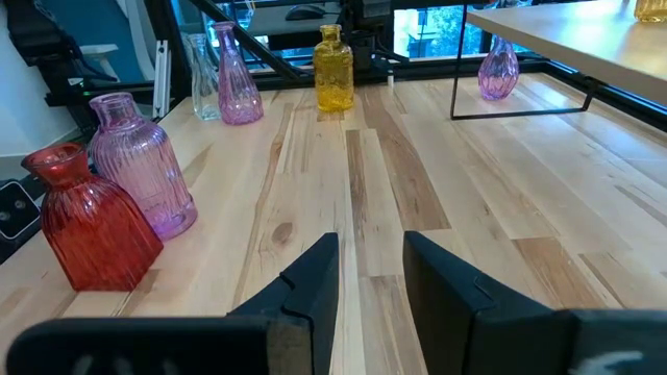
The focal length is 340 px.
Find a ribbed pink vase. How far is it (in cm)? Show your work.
Pixel: (130, 150)
Edge pixels: (98, 116), (195, 219)
Size in pixels = √((195 − 98)² + (219 − 116)²) = 141 px
Actual size ≈ 12.0 cm
Distance = focal length × actual size ÷ size in pixels = 340 × 12.0 ÷ 141 = 28.9 cm
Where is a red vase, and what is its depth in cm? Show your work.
Pixel: (102, 240)
Edge pixels: (53, 146), (130, 289)
Size in pixels = √((130 − 53)² + (289 − 146)²) = 162 px
Actual size ≈ 11.8 cm
Distance = focal length × actual size ÷ size in pixels = 340 × 11.8 ÷ 162 = 24.8 cm
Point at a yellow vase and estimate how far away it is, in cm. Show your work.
Pixel: (331, 55)
Edge pixels: (332, 25), (332, 110)
Size in pixels = 110 − 25 = 85 px
Actual size ≈ 12.9 cm
Distance = focal length × actual size ÷ size in pixels = 340 × 12.9 ÷ 85 = 51.6 cm
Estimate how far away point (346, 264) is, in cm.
27.7
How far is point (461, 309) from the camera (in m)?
0.066
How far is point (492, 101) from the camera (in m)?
0.558
